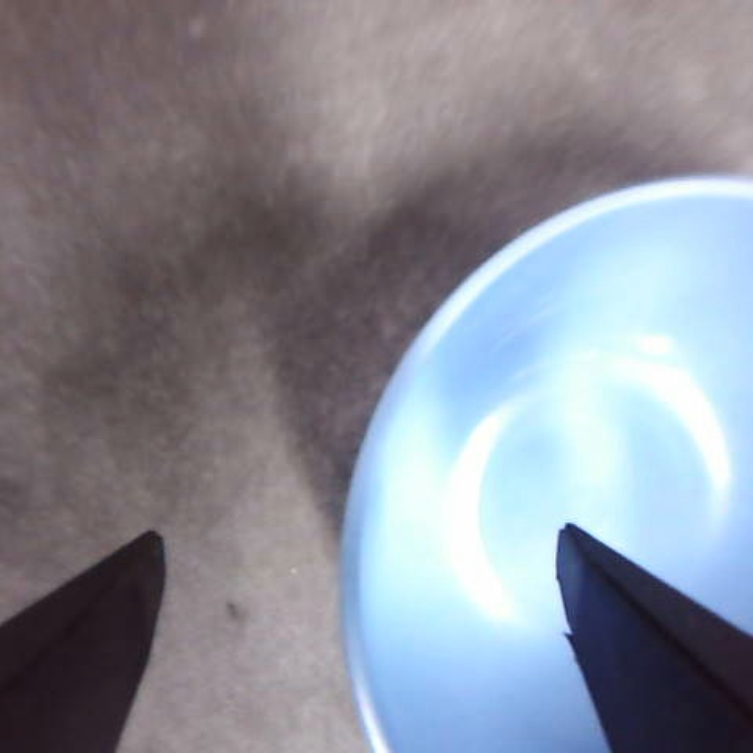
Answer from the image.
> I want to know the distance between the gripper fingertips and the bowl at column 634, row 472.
I'd put it at 7.9 cm.
